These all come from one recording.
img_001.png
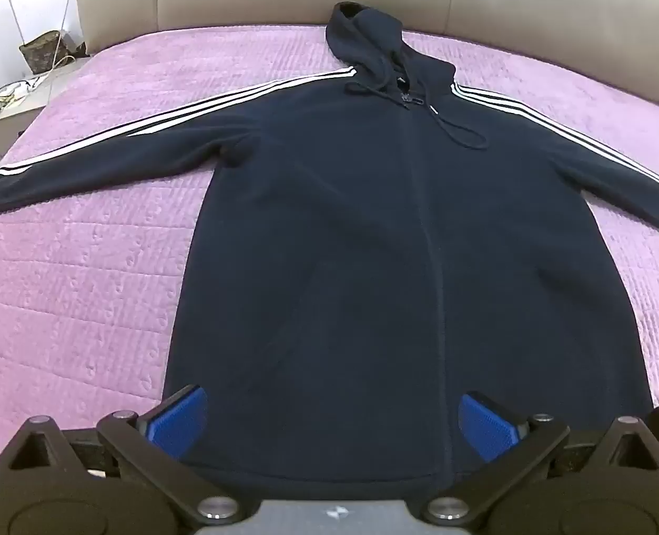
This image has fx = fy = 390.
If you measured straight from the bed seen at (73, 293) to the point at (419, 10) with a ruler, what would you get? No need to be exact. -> 89 cm
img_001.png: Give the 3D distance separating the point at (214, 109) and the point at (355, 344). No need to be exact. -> 48 cm
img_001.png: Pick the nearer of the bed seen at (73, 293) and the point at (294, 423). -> the point at (294, 423)
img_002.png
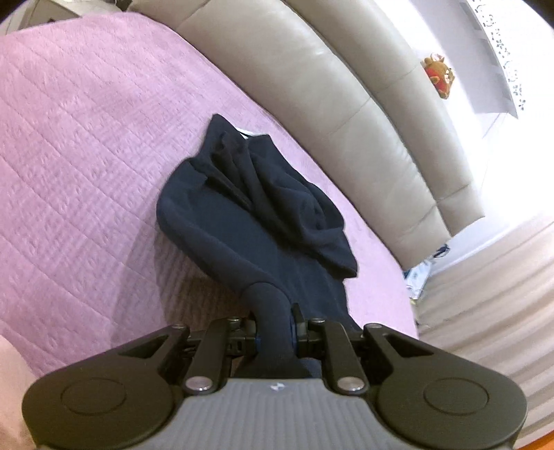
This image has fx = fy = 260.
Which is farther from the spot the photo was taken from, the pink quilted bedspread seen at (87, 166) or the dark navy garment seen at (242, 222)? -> the dark navy garment
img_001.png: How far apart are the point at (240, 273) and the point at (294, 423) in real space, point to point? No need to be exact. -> 18 cm
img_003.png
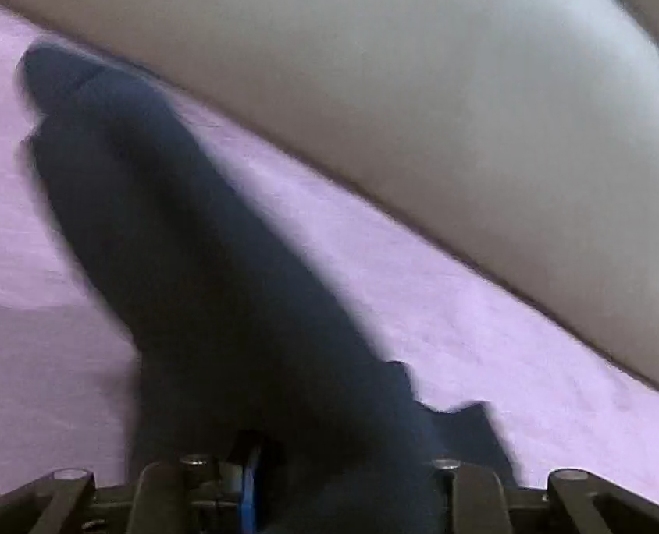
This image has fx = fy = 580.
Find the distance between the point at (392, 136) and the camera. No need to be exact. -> 60 cm
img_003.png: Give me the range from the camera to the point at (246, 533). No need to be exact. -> 10 cm
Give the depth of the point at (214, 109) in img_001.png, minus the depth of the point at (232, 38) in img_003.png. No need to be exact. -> 10 cm
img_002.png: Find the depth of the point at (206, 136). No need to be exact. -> 52 cm
